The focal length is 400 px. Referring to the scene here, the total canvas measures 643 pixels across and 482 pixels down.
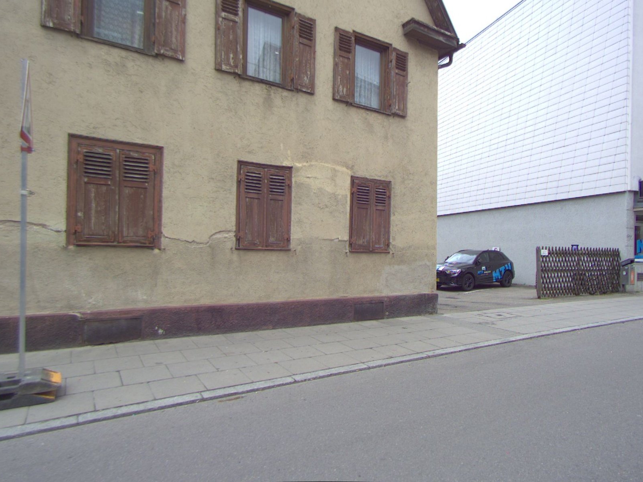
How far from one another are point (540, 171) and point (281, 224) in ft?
48.5

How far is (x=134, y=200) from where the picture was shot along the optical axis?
18.9 ft

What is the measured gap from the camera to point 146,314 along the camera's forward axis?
5837 millimetres

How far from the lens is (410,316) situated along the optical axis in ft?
27.1

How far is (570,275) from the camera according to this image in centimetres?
1282

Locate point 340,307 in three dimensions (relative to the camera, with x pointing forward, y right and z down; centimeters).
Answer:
(748, 37, 120)

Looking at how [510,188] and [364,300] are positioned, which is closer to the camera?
[364,300]

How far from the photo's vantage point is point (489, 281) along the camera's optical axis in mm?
17944

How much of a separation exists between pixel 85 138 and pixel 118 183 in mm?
683

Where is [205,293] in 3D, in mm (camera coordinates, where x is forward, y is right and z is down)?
(6277, -1827, 806)

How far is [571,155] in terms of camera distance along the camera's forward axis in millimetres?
15746

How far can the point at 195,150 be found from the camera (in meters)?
6.13

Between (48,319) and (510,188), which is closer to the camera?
(48,319)

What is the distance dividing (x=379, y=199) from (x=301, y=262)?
2136 mm

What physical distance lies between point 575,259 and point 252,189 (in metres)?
11.4

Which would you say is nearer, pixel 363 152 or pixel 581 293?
pixel 363 152

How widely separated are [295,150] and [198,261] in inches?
98.3

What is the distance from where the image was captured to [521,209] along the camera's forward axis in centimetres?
1825

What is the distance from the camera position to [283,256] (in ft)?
22.7

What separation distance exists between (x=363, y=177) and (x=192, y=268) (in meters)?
3.61

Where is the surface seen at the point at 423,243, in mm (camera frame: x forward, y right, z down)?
(8585, 2223, 58)

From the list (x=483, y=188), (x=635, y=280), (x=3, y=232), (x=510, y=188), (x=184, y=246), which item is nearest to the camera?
(x=3, y=232)

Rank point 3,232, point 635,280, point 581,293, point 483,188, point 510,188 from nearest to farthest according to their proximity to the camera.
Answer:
point 3,232, point 581,293, point 635,280, point 510,188, point 483,188
